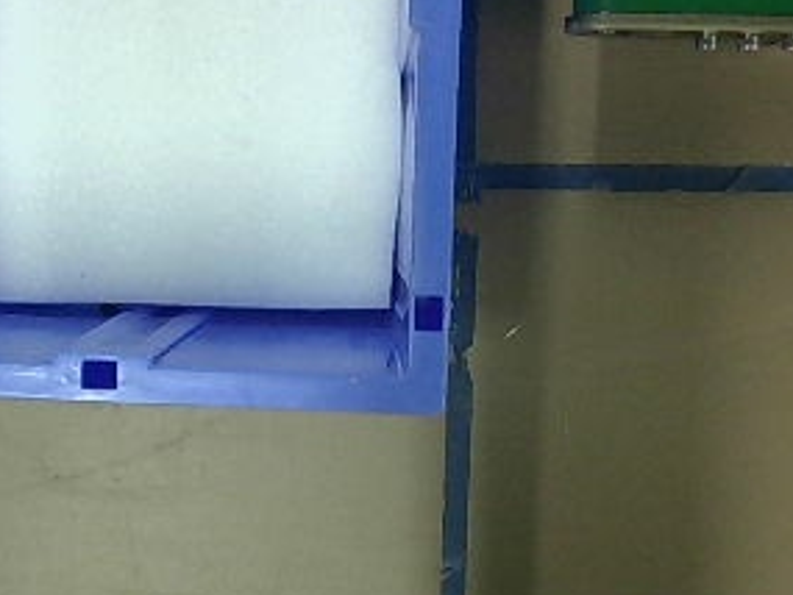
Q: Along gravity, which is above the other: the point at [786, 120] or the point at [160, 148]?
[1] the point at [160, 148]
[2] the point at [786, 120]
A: [1]
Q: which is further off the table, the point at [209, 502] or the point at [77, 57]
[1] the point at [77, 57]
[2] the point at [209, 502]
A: [1]
